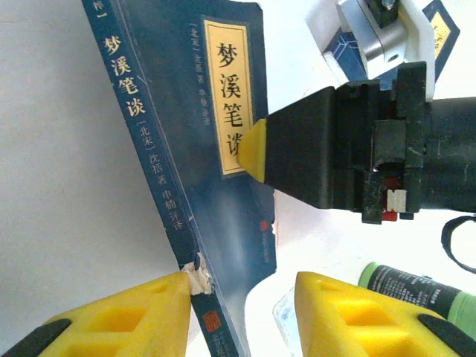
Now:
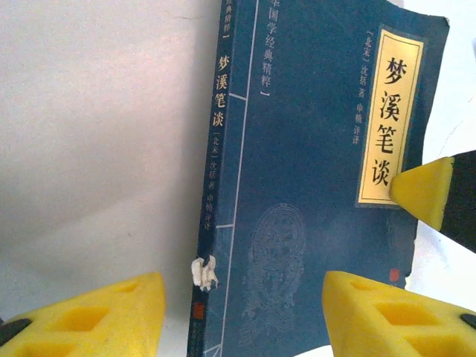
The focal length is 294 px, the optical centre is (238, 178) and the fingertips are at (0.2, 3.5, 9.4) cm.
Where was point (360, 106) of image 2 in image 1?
[202, 91]
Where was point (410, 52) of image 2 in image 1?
[236, 36]
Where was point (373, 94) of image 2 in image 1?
[211, 79]
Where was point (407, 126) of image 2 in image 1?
[250, 100]
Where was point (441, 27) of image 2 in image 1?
[256, 11]
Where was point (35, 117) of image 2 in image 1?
out of view
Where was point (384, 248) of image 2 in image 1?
[254, 206]
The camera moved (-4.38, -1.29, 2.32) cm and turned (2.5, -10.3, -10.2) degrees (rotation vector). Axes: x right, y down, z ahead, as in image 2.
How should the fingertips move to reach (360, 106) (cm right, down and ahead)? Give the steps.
Same point in image 1: (202, 91)
Lens distortion: small
With the camera's turn undone = (202, 91) rotated by (-2.5, 10.3, 10.2) degrees = (270, 105)
Parallax in x = 270 - 360 = -90 px
Pixels from centre = 270 - 238 = 32 px
Depth = (focal length × move right - pixels from centre × move ahead) / parallax = (294 × (-4.38) - 32 × 2.32) / (-90) = (-1287.72 - 74.24) / (-90) = -1361.96 / (-90) = 15.1 cm
Right of the camera = (x - centre x) × depth / focal length = (360 - 238) × 15.1 / 294 = 6.3 cm
Down from the camera = (y - centre y) × depth / focal length = (106 - 178) × 15.1 / 294 = -3.7 cm
From the fingertips = (right, down, depth) - fingertips = (6.3, -3.7, 15.1) - (0.2, 3.5, 9.4) = (6.1, -7.2, 5.7) cm
Would the fingertips close on that exact spot? no
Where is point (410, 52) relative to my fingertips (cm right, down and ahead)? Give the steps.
Same point in image 1: (236, 36)
Lens distortion: small
With the camera's turn undone = (236, 36) rotated by (-2.5, 10.3, 10.2) degrees = (313, 55)
Parallax in x = 313 - 410 = -97 px
Pixels from centre = 313 - 238 = 75 px
Depth = (focal length × move right - pixels from centre × move ahead) / parallax = (294 × (-4.38) - 75 × 2.32) / (-97) = (-1287.72 - 174) / (-97) = -1461.72 / (-97) = 15.1 cm
Right of the camera ≈ 9.0 cm
Down from the camera ≈ -6.6 cm
From the fingertips = (right, down, depth) - fingertips = (9.0, -6.6, 15.1) - (0.2, 3.5, 9.4) = (8.8, -10.1, 5.7) cm
Would the fingertips close on that exact spot? no
